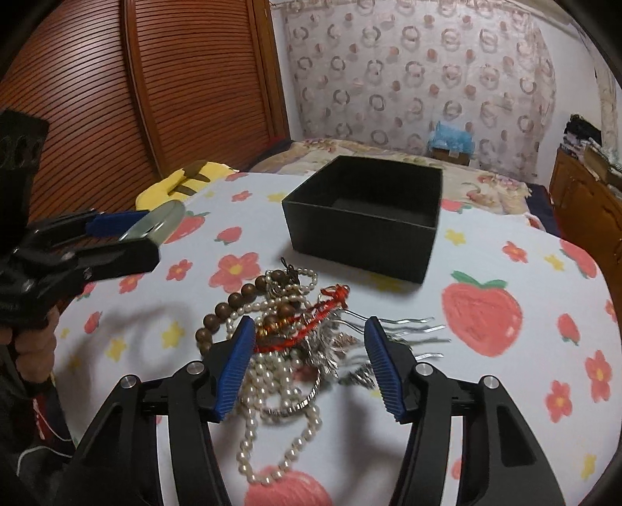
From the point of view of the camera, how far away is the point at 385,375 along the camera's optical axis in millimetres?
82

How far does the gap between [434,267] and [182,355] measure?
0.756 ft

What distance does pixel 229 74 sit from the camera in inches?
32.72

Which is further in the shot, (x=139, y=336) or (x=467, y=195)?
(x=467, y=195)

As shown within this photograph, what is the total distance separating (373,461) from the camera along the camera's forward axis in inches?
3.81

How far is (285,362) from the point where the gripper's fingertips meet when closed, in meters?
0.041

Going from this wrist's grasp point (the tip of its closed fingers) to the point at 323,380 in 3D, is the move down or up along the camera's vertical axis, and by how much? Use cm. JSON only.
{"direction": "down", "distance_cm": 3.9}

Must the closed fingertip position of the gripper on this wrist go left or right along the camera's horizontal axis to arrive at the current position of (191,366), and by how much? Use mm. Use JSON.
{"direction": "left", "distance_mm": 44}

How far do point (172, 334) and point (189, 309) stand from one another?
0.031 meters

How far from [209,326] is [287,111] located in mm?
2384

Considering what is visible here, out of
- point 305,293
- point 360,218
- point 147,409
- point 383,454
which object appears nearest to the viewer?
point 147,409

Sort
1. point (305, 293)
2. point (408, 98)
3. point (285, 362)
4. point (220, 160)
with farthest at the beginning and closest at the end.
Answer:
point (408, 98) → point (220, 160) → point (305, 293) → point (285, 362)

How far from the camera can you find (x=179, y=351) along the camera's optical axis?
0.548 ft

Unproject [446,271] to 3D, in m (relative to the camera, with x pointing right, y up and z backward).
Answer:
(0.124, -0.008, -0.191)

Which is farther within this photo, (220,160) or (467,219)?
(220,160)

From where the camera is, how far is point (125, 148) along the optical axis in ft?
1.978

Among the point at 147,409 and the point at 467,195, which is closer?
the point at 147,409

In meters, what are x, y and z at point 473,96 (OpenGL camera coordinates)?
(1.261, 1.277, -1.178)

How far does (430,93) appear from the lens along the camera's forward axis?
135.3cm

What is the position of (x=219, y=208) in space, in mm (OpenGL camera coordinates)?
(-138, 83, -341)

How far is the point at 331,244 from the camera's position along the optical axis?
0.675 feet

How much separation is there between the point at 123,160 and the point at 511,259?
3.448 ft

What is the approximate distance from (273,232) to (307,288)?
99 mm

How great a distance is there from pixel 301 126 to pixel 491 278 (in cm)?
238.1

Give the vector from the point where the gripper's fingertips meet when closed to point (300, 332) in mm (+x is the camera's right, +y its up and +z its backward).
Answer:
(-7, -7, -17)

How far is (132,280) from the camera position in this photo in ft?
0.803

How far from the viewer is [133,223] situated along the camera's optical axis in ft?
0.479
